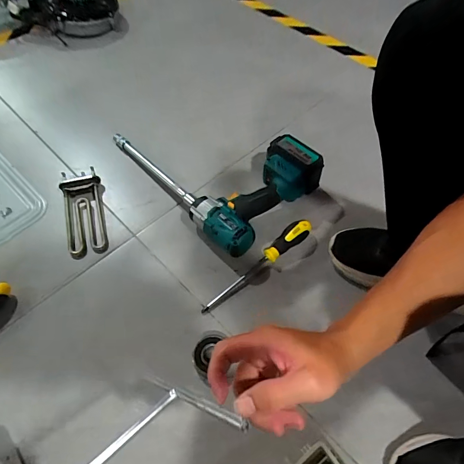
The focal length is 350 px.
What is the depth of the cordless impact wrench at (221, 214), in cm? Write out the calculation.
Edges: (126, 155), (322, 156)
Physical span across the view ≈ 39.8 cm
Apparent span = √((322 − 126)² + (156 − 155)²) = 196 px
Distance = focal length × physical span ÷ apparent span = 350 × 39.8 ÷ 196 = 71.1 cm
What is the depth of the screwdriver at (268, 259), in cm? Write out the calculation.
Edges: (208, 312), (304, 219)
Physical span across the view ≈ 23.1 cm
Apparent span = √((304 − 208)² + (312 − 219)²) = 134 px
Distance = focal length × physical span ÷ apparent span = 350 × 23.1 ÷ 134 = 60.3 cm
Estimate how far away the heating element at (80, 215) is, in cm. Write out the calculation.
Edges: (90, 166), (102, 253)
Physical span across the view ≈ 16.7 cm
Apparent span = √((102 − 90)² + (253 − 166)²) = 88 px
Distance = focal length × physical span ÷ apparent span = 350 × 16.7 ÷ 88 = 66.4 cm
